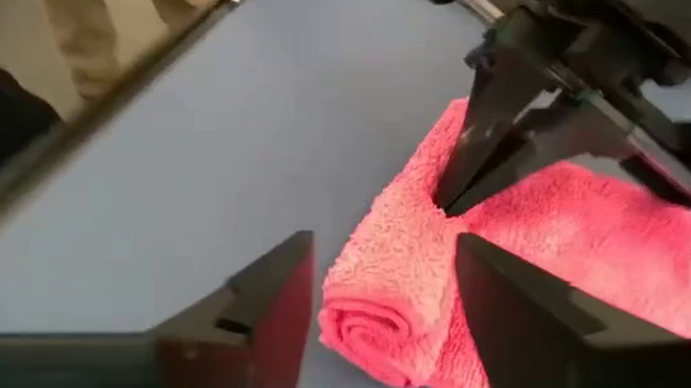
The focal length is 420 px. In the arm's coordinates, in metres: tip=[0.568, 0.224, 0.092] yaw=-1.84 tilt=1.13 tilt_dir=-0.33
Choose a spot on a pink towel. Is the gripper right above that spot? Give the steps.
Pink towel: pixel (577, 220)
Going straight down, the gripper lands at: (351, 345)
Gap right in the image ≈ 0.115 m
Gap up in the image ≈ 0.070 m
Image right, in the arm's axes = (cos(yaw), sin(yaw)) = (cos(-1.84), sin(-1.84)) = (-0.266, -0.964)
Image up, in the arm's axes = (-sin(yaw), cos(yaw)) = (0.964, -0.266)
Move = gap right · image right + gap up · image up = 0.115 · (-0.266, -0.964) + 0.070 · (0.964, -0.266) = (0.037, -0.129) m
Target = tip + move = (0.568, 0.224) + (0.037, -0.129) = (0.605, 0.095) m
Distance to move = √(0.037² + (-0.129)²) = 0.134 m
Lined up (within 0.02 m)? 0.134 ≥ 0.02, so no
